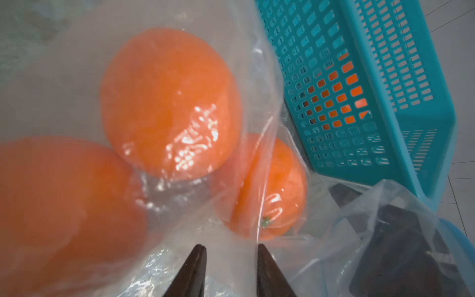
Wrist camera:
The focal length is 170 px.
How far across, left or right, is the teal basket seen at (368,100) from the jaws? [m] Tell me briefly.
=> Around 0.114 metres right.
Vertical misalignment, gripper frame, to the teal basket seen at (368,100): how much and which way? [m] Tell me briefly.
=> 0.063 metres up in the wrist view.
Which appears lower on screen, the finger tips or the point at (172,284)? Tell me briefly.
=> The point at (172,284) is lower in the image.
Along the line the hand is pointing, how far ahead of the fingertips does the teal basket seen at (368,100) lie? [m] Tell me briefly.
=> 0.079 metres from the fingertips.
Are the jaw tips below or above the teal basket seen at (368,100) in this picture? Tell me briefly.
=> The jaw tips appear below the teal basket seen at (368,100) in the picture.
